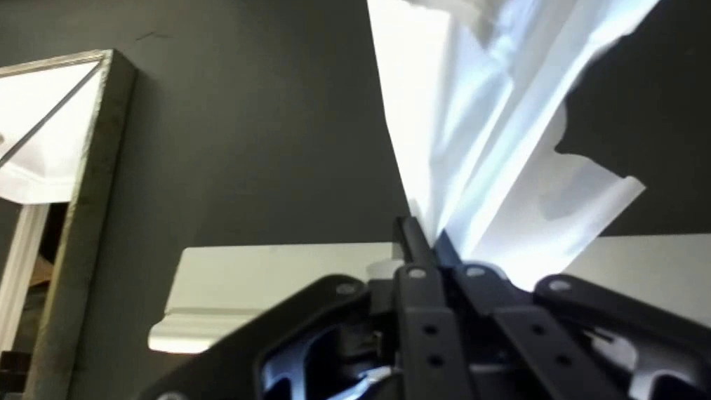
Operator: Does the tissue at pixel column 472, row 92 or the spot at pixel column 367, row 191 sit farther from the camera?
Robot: the spot at pixel column 367, row 191
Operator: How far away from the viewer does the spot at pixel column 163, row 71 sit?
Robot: 358 mm
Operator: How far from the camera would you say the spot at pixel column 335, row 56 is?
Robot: 314 mm
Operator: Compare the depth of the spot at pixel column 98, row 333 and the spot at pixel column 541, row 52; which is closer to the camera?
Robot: the spot at pixel column 541, row 52
